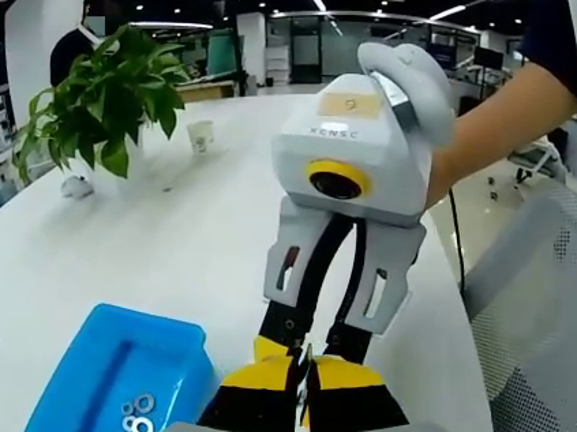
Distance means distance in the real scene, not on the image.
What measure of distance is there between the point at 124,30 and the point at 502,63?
5056mm

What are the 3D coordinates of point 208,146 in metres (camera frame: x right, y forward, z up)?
(-0.199, 0.681, 0.173)

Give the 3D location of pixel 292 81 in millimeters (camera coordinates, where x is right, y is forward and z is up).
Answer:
(68, 5806, 2947)

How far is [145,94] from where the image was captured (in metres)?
0.429

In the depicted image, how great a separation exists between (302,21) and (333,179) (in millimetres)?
6521

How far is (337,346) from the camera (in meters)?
0.140

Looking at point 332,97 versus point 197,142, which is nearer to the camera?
point 332,97

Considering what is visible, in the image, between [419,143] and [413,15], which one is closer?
[419,143]

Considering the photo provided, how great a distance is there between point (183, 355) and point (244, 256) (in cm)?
15.7

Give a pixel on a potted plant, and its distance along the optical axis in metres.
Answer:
[111, 104], 0.404 metres

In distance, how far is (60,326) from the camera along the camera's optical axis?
252mm

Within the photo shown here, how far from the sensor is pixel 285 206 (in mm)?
175

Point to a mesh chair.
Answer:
[568,350]

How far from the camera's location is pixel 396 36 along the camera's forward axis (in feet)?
16.190

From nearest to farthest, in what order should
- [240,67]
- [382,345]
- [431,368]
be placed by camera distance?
[431,368], [382,345], [240,67]

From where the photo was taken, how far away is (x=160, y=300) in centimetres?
29.7

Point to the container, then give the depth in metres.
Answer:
(92,376), 0.188 metres

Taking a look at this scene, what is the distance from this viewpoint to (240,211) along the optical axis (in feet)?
1.491

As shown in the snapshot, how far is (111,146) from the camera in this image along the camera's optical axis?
432mm

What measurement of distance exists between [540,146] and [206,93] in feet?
9.274
